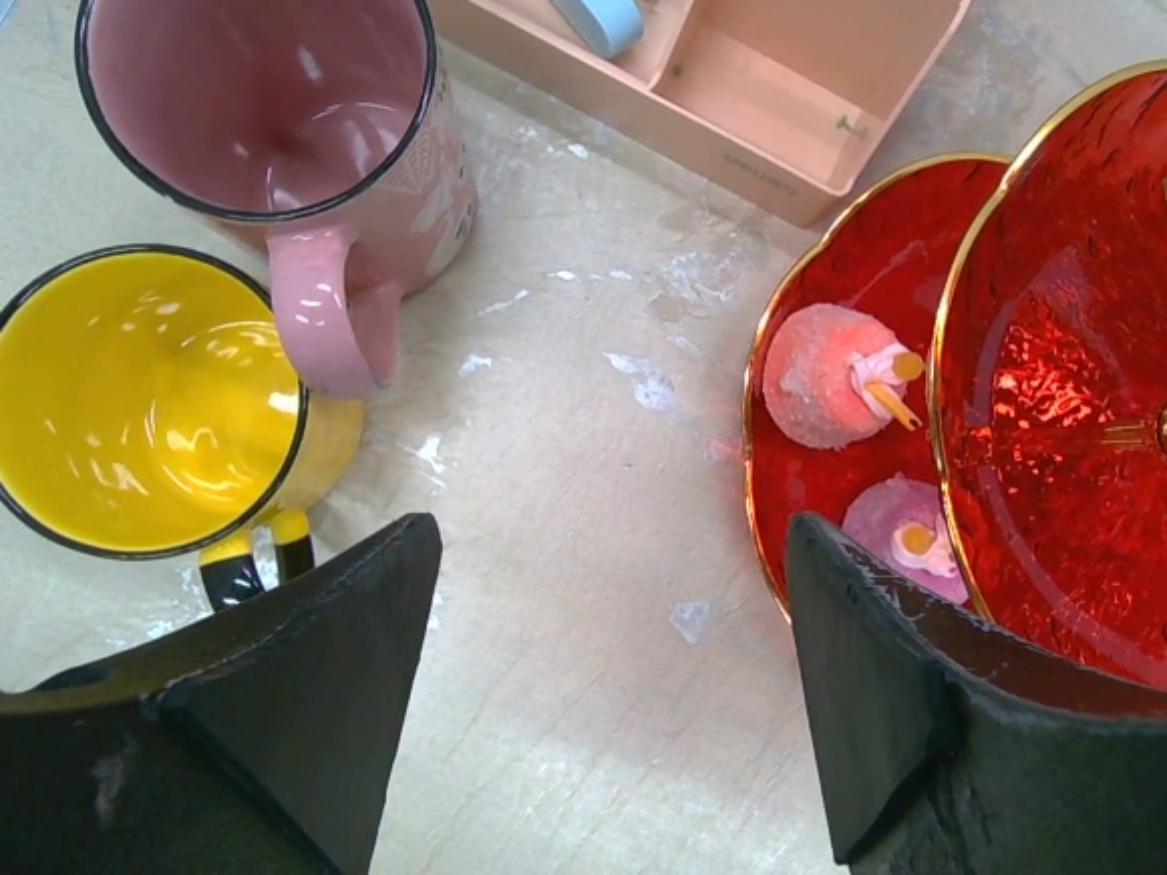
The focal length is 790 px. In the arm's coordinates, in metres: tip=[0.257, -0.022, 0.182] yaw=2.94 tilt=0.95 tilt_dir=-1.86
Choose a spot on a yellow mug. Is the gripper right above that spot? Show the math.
Yellow mug: pixel (163, 431)
Spot straight below the gripper: (577, 510)
Gap right in the picture ≈ -0.153 m
Gap up in the picture ≈ 0.028 m
Picture right, in the arm's axes = (cos(yaw), sin(yaw)) = (cos(2.94), sin(2.94)) = (-0.980, 0.200)
Picture up, in the arm's axes = (-sin(yaw), cos(yaw)) = (-0.200, -0.980)
Move = gap right * picture right + gap up * picture up = -0.153 * (-0.980, 0.200) + 0.028 * (-0.200, -0.980) = (0.144, -0.058) m
Goal = tip + move = (0.257, -0.022) + (0.144, -0.058) = (0.401, -0.080) m
Distance to move = sqrt(0.144^2 + (-0.058)^2) = 0.155 m
Lined up (within 0.02 m)? 0.155 >= 0.02, so no
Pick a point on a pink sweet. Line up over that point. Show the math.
Pink sweet: pixel (815, 407)
Spot straight below the gripper: (577, 510)
Gap right in the picture ≈ 0.086 m
Gap up in the picture ≈ 0.038 m
Picture right, in the arm's axes = (cos(yaw), sin(yaw)) = (cos(2.94), sin(2.94)) = (-0.980, 0.200)
Picture up, in the arm's axes = (-sin(yaw), cos(yaw)) = (-0.200, -0.980)
Move = gap right * picture right + gap up * picture up = 0.086 * (-0.980, 0.200) + 0.038 * (-0.200, -0.980) = (-0.092, -0.020) m
Goal = tip + move = (0.257, -0.022) + (-0.092, -0.020) = (0.165, -0.042) m
Distance to move = sqrt((-0.092)^2 + (-0.020)^2) = 0.094 m
Lined up before the move (within 0.02 m)? 0.094 >= 0.02, so no
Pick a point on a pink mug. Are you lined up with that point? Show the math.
Pink mug: pixel (262, 75)
Spot straight below the gripper: (577, 510)
Gap right in the picture ≈ -0.108 m
Gap up in the picture ≈ 0.142 m
Picture right, in the arm's axes = (cos(yaw), sin(yaw)) = (cos(2.94), sin(2.94)) = (-0.980, 0.200)
Picture up, in the arm's axes = (-sin(yaw), cos(yaw)) = (-0.200, -0.980)
Move = gap right * picture right + gap up * picture up = -0.108 * (-0.980, 0.200) + 0.142 * (-0.200, -0.980) = (0.077, -0.161) m
Goal = tip + move = (0.257, -0.022) + (0.077, -0.161) = (0.334, -0.183) m
Distance to move = sqrt(0.077^2 + (-0.161)^2) = 0.178 m
Lined up (within 0.02 m)? 0.178 >= 0.02, so no
